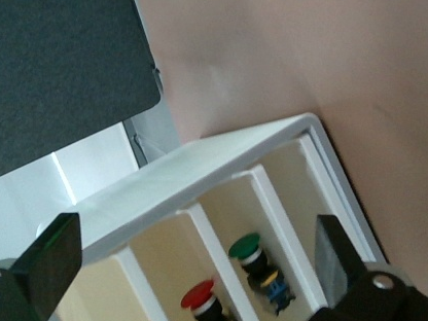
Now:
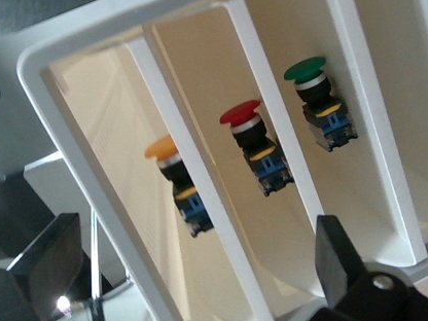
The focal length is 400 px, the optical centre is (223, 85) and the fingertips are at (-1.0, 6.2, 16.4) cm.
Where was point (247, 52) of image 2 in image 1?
[207, 244]
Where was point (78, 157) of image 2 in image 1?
out of view
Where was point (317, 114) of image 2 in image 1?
[261, 284]
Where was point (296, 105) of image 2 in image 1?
[244, 278]
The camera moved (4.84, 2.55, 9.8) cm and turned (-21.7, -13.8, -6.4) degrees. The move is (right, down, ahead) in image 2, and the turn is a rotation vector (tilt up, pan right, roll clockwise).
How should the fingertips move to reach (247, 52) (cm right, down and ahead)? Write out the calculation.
In image 1: (207, 244)
Lens distortion: small
Corrected for the turn = (207, 244) rotated by (21.7, 13.8, 6.4) degrees = (295, 88)
Shift in x = 295 - 247 = 48 px
Pixels from centre = 295 - 223 = 72 px
Depth = (focal length · move right - pixels from centre · move ahead) / shift = (400 · 4.84 - 72 · 9.8) / 48 = (1936 - 705.6) / 48 = 1230.4 / 48 = 25.6 cm
Right of the camera = (x - centre x) · depth / focal length = (247 - 223) · 25.6 / 400 = 1.5 cm
Down from the camera = (y - centre y) · depth / focal length = (52 - 85) · 25.6 / 400 = -2.1 cm
Offset = (right, down, depth) - fingertips = (1.5, -2.1, 25.6) - (-1.0, 6.2, 16.4) = (2.5, -8.3, 9.2) cm
Is that point where the fingertips would close? no
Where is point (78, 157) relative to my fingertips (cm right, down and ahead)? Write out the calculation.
In image 1: out of view, so can't triangulate
Depth by eye ≈ 24.7 cm
Right of the camera = (x - centre x) · depth / focal length = (78 - 223) · 24.7 / 400 = -9.0 cm
Down from the camera = (y - centre y) · depth / focal length = (157 - 85) · 24.7 / 400 = 4.4 cm
Offset = (right, down, depth) - fingertips = (-9.0, 4.4, 24.7) - (-1.0, 6.2, 16.4) = (-8.0, -1.8, 8.3) cm
Is that point where the fingertips would close? no
